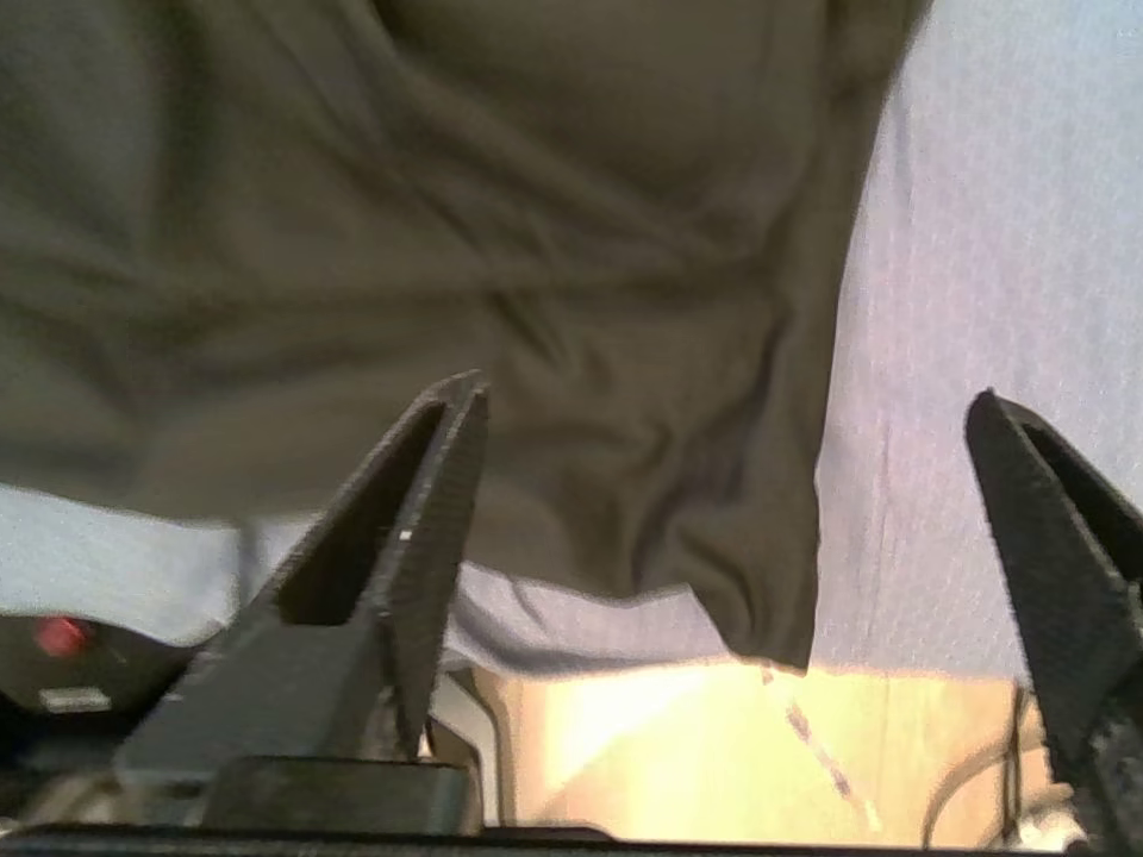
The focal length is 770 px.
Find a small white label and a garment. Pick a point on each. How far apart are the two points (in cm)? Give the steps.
Small white label: pixel (69, 700), depth ≈ 55.4 cm
Garment: pixel (270, 206), depth ≈ 21.1 cm
Offset in the image plane ≈ 41.4 cm
Depth offset = 55.4 − 21.1 = 34.3 cm
Straight-line distance = √(offset in the image plane² + depth offset²) = √(41.4² + 34.3²) = 53.8 cm
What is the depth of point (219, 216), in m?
0.210
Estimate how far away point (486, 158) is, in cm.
21.7
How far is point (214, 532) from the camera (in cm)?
24.0
